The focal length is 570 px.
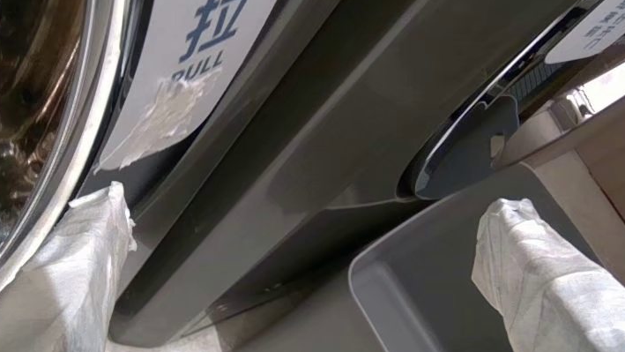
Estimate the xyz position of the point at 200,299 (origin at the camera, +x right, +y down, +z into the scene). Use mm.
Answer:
(-106, 115, 523)

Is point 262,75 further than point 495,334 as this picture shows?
No

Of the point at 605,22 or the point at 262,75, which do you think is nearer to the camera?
the point at 262,75

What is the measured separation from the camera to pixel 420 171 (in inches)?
16.13

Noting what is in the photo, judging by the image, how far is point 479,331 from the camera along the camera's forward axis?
2.749ft

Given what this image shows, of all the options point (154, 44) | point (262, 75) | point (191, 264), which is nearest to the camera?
point (154, 44)

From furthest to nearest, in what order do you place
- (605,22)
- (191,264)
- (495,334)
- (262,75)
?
(495,334) > (191,264) > (605,22) > (262,75)

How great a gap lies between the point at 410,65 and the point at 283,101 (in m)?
0.071

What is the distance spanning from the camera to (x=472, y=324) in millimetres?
841

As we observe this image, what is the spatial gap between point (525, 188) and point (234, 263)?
41.9 cm

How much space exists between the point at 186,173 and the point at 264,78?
0.059m

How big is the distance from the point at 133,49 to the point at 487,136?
0.316m

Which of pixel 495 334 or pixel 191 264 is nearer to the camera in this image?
pixel 191 264

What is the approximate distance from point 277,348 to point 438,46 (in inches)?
16.15

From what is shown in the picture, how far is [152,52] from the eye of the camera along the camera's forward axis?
0.127m

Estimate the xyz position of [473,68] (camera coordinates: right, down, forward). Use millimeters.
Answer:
(77, -52, 297)

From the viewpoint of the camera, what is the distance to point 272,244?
16.82 inches

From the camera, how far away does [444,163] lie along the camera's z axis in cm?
41.4

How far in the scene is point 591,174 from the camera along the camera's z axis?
141.0 centimetres

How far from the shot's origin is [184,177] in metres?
0.253

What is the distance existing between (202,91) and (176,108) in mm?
11

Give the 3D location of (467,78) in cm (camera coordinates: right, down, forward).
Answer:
(7.6, -4.8, 30.3)

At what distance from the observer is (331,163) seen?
35.0cm
